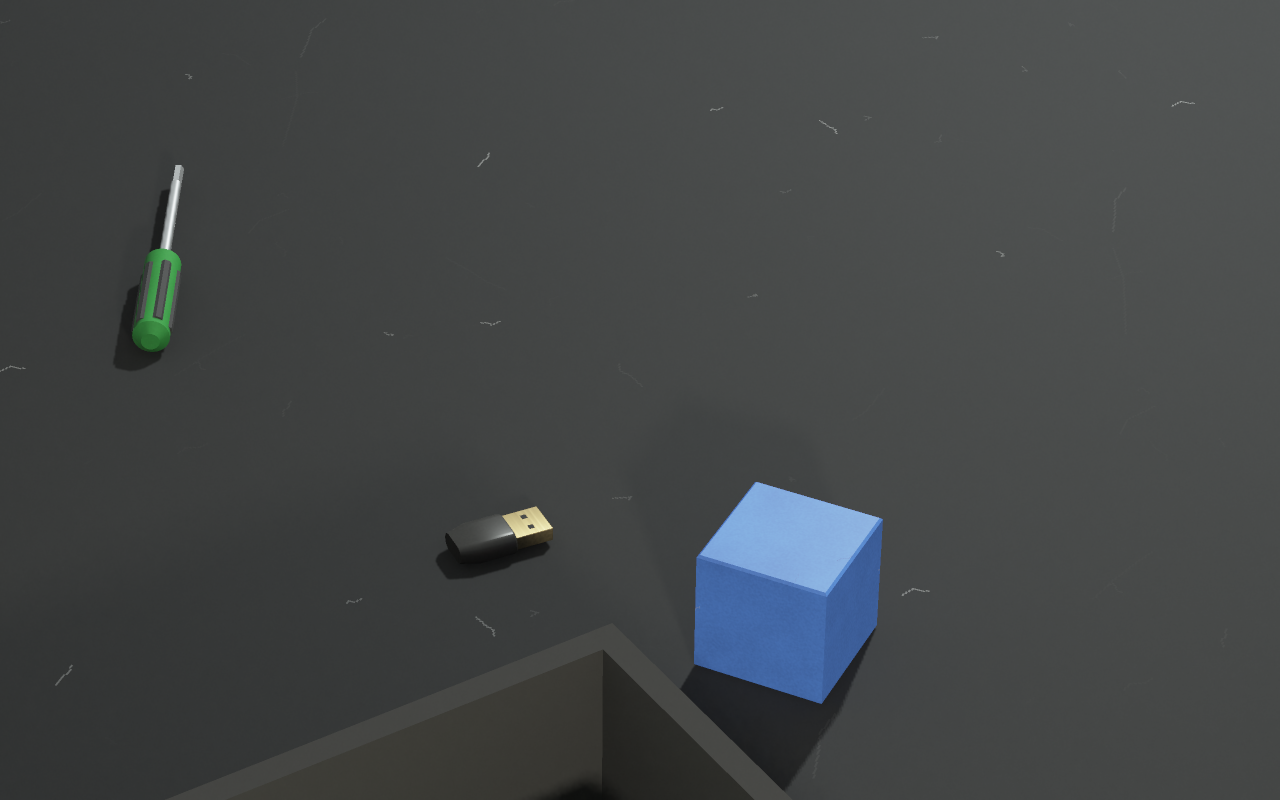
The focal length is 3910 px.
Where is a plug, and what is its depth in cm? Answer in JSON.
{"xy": [498, 536], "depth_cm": 114.5}
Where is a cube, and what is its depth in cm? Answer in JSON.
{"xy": [787, 592], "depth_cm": 107.8}
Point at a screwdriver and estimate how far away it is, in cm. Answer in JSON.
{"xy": [159, 282], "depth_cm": 124.4}
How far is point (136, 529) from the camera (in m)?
1.158
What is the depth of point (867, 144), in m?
1.340
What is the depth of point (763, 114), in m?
1.355
